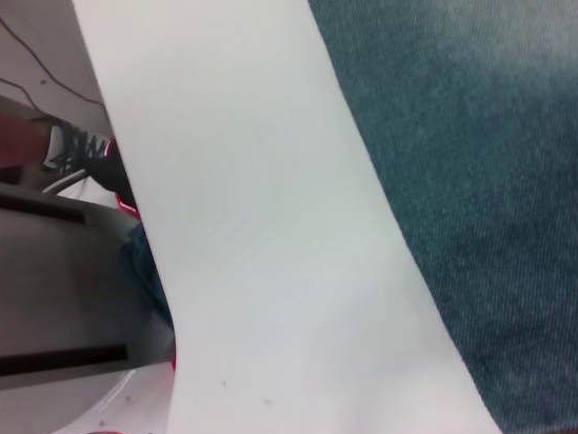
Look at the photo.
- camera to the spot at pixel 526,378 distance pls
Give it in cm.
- 19.1 cm
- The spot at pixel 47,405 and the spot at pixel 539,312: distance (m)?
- 0.444 m
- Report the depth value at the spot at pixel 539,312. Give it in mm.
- 189 mm
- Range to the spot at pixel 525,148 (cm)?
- 19.4 cm
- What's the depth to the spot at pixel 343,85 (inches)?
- 8.8 in
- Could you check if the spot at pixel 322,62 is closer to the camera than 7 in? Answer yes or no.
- No
